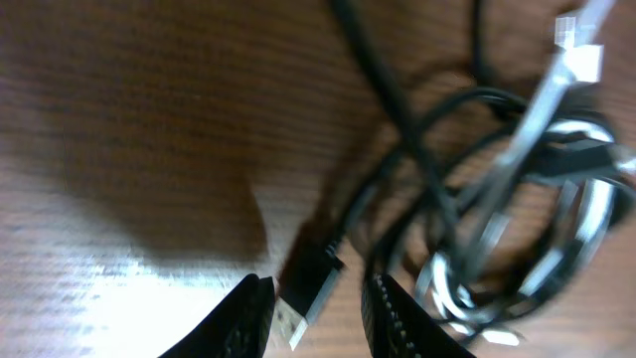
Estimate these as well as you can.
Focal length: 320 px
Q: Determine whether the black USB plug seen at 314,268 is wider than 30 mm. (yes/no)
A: No.
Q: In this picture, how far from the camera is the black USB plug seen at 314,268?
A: 106 mm.
